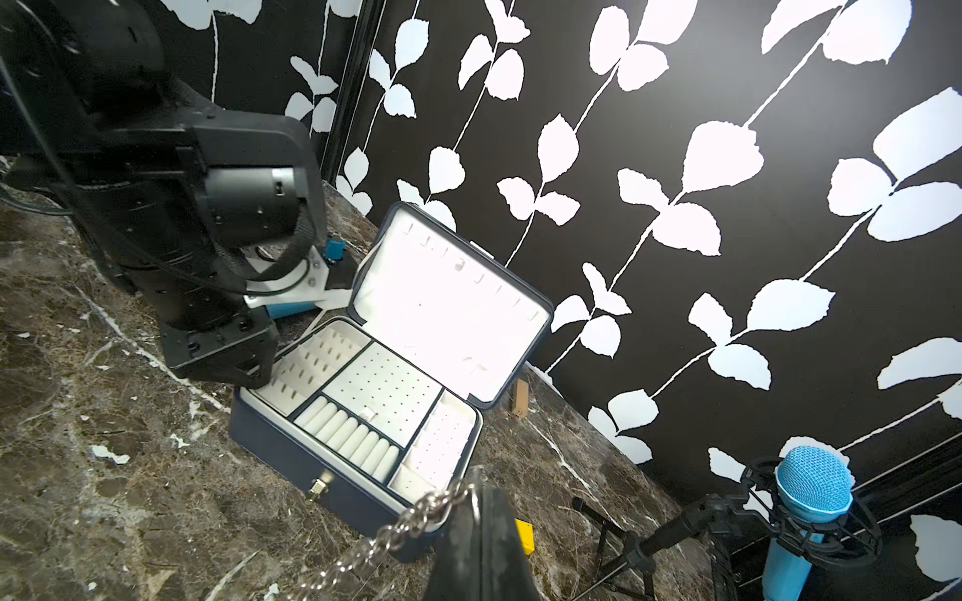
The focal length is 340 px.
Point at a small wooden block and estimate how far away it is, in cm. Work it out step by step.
Pixel: (519, 407)
Edge pixels: (518, 416), (524, 379)
Size in the image = √((524 − 518)² + (416 − 379)²) = 37 px
Physical size ≈ 6.6 cm
Distance = focal length × physical size ÷ size in the image = 340 × 6.6 ÷ 37 = 60.6 cm
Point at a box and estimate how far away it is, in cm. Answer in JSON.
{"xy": [362, 422], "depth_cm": 33.1}
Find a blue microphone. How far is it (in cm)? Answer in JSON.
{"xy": [813, 477], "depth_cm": 28.7}
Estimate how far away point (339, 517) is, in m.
0.328
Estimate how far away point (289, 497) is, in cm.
32.9
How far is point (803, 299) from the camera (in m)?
0.488
